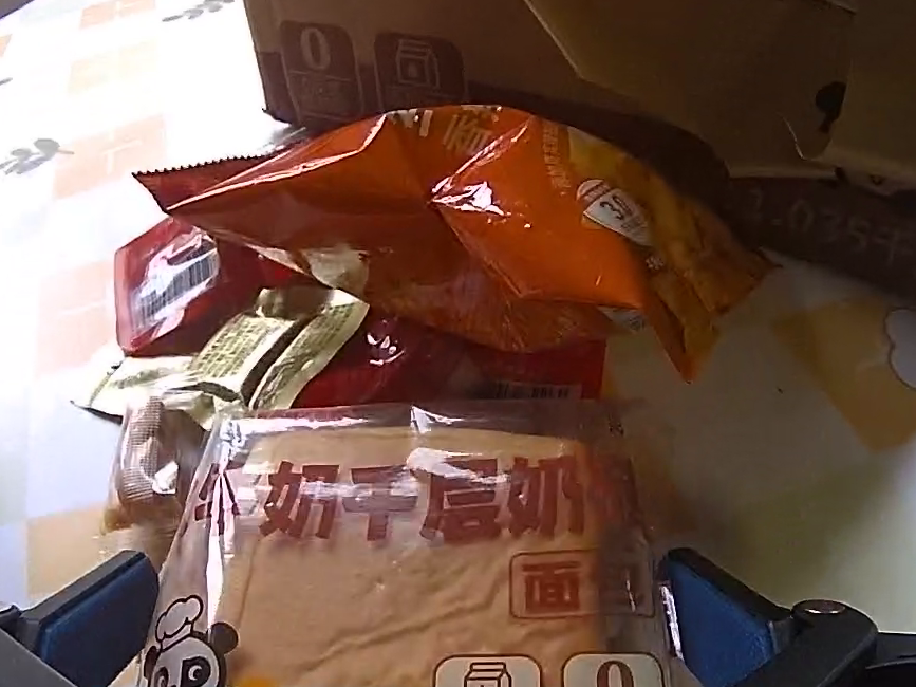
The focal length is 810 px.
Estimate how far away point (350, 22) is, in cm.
27.2
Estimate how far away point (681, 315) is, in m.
0.164
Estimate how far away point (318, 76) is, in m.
0.299
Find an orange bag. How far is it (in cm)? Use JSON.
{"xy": [505, 229], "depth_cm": 16.4}
